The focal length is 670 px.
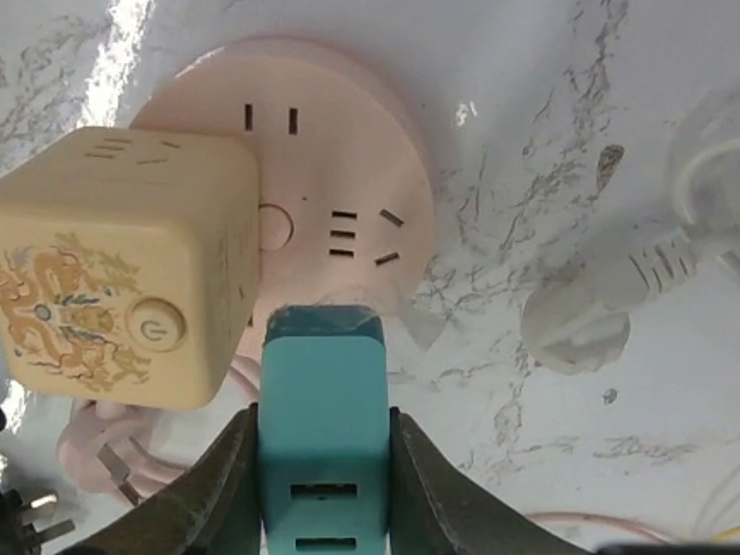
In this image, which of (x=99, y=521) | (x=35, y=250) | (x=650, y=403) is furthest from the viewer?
(x=99, y=521)

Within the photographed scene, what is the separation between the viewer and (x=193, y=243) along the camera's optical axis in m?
0.145

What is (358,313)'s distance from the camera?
0.489 ft

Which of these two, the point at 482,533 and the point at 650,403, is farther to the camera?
the point at 650,403

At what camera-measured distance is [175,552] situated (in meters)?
0.070

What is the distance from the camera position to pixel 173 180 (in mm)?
158

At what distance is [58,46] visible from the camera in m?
0.212

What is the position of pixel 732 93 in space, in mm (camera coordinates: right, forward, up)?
(108, 210, 55)

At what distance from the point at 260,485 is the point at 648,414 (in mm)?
202

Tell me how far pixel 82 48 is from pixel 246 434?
0.152 meters

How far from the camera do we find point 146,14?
20.7 centimetres

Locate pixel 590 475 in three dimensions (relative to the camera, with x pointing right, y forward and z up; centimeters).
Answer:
(9.4, 28.4, -8.5)

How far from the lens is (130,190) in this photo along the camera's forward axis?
0.151 meters

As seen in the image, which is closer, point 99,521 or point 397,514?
point 397,514

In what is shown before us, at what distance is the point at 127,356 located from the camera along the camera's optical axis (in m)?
0.158

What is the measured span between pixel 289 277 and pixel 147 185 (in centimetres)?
7.0

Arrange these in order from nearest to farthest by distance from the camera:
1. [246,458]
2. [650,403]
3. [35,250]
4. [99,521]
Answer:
[246,458], [35,250], [650,403], [99,521]

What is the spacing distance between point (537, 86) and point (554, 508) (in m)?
0.183

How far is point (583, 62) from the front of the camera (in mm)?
208

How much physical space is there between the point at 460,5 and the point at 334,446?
0.459 ft

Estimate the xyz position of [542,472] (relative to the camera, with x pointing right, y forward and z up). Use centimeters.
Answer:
(7.4, 28.4, -8.4)

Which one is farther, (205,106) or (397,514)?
(205,106)

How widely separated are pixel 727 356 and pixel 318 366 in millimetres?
185
